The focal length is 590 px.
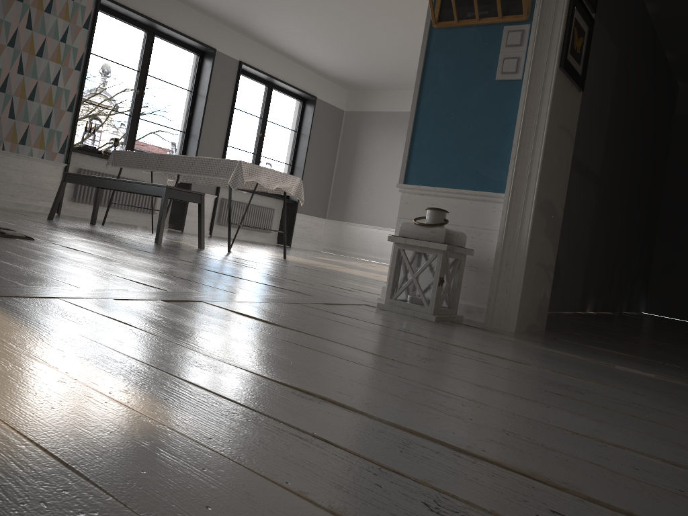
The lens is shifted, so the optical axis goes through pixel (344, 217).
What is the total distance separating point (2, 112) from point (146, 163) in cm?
188

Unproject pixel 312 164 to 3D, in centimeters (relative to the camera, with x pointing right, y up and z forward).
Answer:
(-56, 93, 1039)

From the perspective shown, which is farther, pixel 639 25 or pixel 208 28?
pixel 208 28

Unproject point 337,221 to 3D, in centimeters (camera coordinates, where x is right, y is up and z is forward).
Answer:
(-11, -7, 1069)

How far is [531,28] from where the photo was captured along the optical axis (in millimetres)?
2658

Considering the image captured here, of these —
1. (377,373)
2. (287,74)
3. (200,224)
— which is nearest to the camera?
(377,373)

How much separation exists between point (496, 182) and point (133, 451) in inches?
90.7

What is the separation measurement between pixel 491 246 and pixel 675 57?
5610 millimetres

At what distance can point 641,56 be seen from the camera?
5854mm

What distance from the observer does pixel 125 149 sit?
768cm

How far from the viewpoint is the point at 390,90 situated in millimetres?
10429

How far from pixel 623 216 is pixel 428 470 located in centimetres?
592

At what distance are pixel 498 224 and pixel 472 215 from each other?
13 centimetres

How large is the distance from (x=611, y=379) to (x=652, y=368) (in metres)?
0.54

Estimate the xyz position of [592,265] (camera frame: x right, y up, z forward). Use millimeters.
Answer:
(2184, -425, 5230)

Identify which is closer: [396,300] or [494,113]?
[396,300]

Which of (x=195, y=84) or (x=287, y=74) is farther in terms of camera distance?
(x=287, y=74)

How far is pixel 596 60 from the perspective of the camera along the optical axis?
461 cm

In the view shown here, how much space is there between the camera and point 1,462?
1.90 feet

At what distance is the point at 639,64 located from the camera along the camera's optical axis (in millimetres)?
5801

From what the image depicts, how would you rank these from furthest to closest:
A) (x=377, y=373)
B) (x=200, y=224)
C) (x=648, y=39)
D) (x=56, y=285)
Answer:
(x=648, y=39) → (x=200, y=224) → (x=56, y=285) → (x=377, y=373)

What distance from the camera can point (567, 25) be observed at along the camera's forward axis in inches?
103

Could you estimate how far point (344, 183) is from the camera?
10.8 metres
